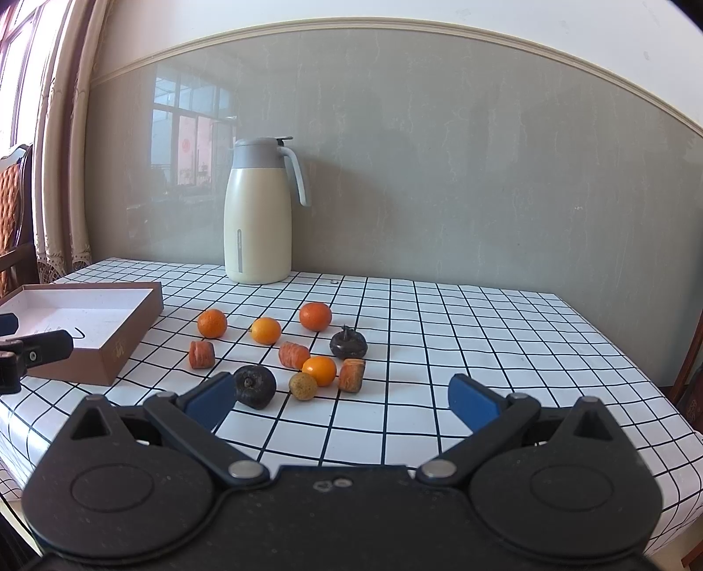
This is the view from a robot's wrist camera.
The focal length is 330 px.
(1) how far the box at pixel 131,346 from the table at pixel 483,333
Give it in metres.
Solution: 0.491 m or so.
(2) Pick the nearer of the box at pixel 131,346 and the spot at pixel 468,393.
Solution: The spot at pixel 468,393, it seems.
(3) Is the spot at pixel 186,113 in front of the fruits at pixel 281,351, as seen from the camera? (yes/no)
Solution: no
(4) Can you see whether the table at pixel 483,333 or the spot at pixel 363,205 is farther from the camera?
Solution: That's the spot at pixel 363,205.
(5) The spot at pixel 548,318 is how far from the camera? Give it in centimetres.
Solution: It's about 51.6 cm away.
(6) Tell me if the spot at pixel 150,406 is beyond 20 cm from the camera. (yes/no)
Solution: no
